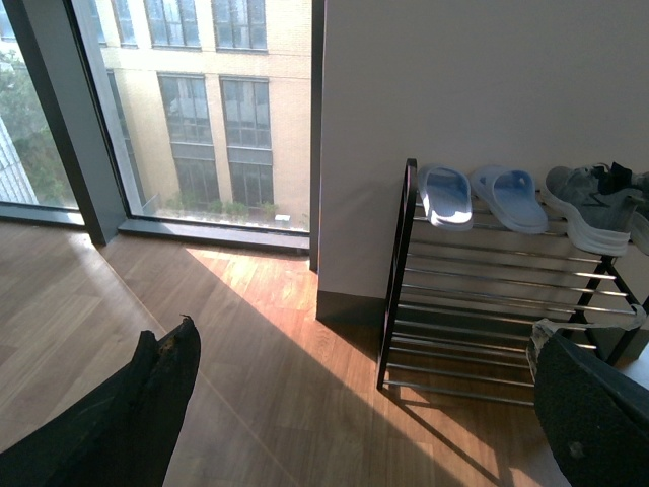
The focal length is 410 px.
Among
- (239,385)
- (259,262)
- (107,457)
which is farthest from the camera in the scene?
(259,262)

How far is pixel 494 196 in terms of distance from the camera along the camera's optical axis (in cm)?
74.9

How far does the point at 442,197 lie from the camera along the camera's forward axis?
2.453 ft

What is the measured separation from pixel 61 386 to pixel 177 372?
1110 millimetres

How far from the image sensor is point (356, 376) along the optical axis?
39.12 inches

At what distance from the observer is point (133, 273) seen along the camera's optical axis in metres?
1.348

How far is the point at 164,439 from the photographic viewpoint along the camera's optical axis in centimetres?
8.3

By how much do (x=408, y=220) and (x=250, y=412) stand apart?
1.816 feet

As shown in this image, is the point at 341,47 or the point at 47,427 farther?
the point at 341,47

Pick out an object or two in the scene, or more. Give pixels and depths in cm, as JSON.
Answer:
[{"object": "black shoe rack", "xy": [398, 274], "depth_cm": 83.3}]

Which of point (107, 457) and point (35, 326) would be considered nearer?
point (107, 457)

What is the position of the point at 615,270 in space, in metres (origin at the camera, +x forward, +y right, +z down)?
(0.912, 0.662, 0.049)

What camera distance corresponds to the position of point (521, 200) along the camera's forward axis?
0.733 meters

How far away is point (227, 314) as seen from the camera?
117.9cm

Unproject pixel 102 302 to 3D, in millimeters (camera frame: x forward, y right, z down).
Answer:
(1222, -671, 164)

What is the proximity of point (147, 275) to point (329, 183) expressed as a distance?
0.760 metres

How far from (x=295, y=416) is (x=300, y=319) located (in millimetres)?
311

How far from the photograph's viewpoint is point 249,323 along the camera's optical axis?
1.147 meters
